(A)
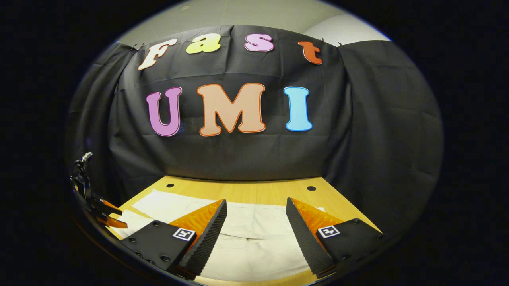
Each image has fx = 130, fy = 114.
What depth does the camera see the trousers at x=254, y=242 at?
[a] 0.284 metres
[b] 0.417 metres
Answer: a
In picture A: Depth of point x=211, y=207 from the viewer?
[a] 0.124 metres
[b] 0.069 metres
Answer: a
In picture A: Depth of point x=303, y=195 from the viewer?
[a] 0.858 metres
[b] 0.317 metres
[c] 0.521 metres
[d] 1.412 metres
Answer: c
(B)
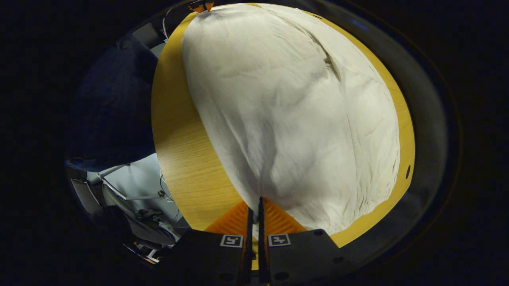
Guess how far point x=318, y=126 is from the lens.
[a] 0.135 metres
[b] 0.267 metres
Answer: a
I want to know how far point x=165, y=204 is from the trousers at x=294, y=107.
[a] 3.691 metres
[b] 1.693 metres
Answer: b
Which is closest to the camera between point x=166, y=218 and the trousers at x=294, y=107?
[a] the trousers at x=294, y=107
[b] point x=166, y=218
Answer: a
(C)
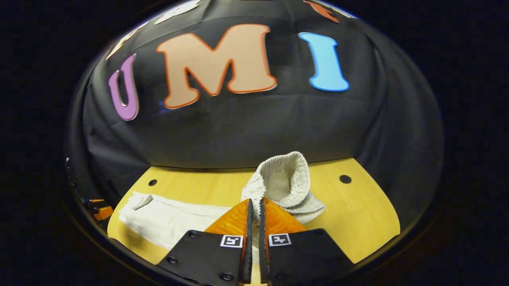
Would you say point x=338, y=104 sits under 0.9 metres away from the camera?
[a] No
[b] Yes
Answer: b
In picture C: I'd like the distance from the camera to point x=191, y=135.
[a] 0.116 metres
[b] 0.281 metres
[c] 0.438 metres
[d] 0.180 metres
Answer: c
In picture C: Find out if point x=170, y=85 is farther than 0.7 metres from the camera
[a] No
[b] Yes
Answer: a
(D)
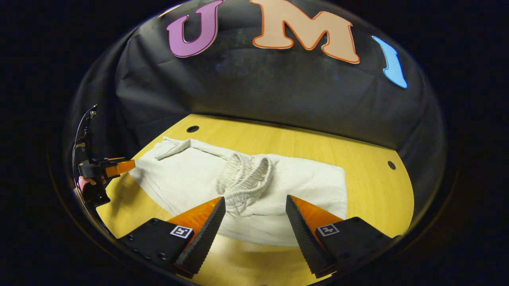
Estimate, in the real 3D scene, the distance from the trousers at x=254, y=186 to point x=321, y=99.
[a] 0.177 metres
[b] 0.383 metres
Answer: b
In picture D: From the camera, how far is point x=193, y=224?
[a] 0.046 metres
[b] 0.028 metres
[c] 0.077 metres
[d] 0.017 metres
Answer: c
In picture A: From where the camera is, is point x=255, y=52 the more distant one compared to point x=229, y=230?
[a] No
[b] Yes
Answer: b
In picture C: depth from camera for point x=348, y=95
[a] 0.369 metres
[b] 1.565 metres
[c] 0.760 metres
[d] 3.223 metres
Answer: a
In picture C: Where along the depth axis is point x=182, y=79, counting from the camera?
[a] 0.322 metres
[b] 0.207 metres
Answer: a
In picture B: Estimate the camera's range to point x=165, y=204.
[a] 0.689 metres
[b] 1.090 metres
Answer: b
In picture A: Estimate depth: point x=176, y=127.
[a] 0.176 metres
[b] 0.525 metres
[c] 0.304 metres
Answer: b
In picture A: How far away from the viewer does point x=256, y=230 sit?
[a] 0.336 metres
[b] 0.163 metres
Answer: a
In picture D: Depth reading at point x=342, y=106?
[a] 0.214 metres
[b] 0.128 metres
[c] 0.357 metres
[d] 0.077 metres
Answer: c
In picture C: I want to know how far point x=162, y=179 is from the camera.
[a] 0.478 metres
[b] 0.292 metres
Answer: a
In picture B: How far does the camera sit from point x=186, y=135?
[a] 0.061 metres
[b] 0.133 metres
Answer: b
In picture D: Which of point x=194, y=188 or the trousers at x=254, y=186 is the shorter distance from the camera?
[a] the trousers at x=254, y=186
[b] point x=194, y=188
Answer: a
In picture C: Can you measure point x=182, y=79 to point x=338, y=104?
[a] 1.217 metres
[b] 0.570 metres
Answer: b
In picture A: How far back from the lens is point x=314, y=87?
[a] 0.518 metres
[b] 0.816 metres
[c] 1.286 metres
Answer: a
